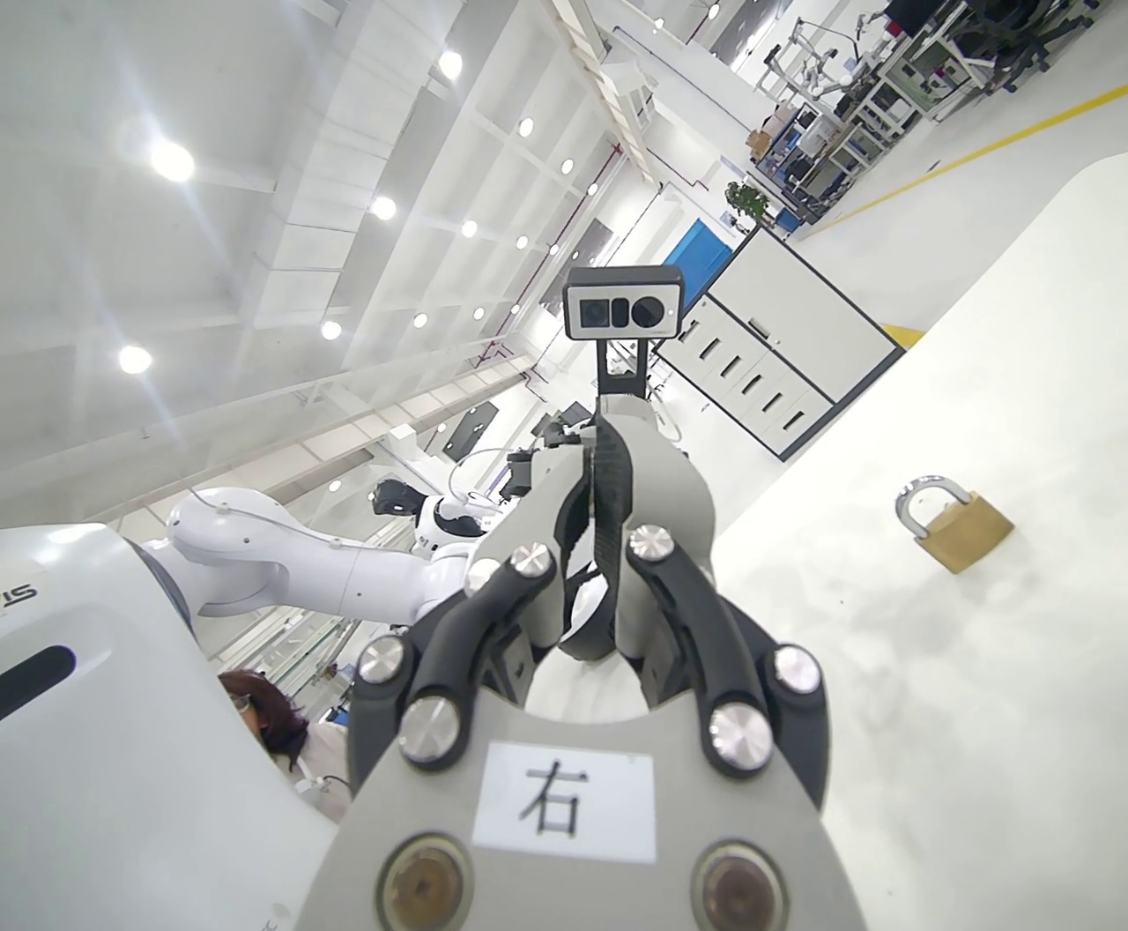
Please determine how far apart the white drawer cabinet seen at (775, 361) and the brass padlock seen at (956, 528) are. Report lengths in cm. 193.4 cm or so.
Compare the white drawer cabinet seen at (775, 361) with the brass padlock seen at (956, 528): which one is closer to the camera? Looks like the brass padlock.
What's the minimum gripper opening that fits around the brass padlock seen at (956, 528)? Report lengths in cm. 4.3 cm, roughly.
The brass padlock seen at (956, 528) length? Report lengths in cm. It's 6.1 cm long.
